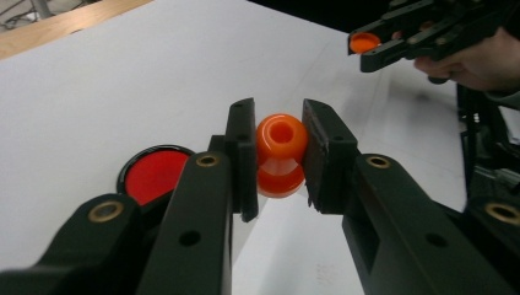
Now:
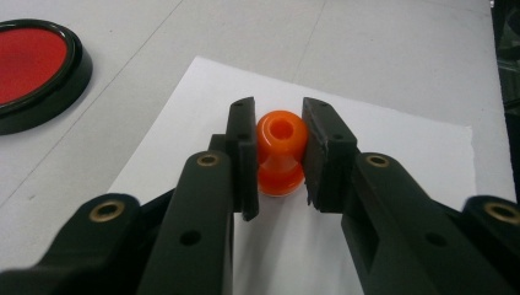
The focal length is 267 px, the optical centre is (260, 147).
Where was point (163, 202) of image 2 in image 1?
on the gripper
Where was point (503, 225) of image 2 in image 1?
on the gripper
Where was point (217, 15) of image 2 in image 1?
hidden
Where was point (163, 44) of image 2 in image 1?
hidden
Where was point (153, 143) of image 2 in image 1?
[253, 245]
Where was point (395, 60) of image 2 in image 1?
hidden
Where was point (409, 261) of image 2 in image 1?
on the gripper
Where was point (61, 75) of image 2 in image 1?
hidden
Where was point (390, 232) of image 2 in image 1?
on the gripper
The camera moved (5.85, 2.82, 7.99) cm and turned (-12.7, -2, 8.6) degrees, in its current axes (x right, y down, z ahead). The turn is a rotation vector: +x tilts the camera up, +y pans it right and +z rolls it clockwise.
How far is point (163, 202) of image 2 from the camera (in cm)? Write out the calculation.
Same point in image 1: it moves with the camera, so can't triangulate
Estimated depth ≈ 7.3 cm
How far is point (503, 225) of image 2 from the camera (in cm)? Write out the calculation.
Same point in image 1: it moves with the camera, so can't triangulate
Estimated depth ≈ 5.6 cm
